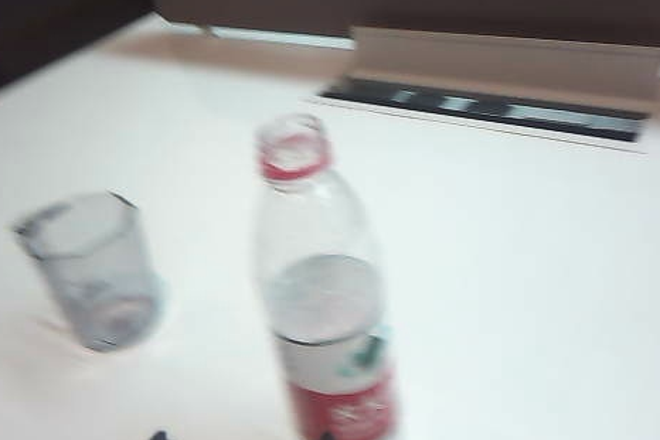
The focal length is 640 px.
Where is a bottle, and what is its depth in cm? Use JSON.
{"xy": [317, 273], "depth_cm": 28.4}
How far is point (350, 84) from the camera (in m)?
0.805
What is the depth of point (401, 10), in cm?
78.7
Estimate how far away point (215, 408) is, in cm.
43.4
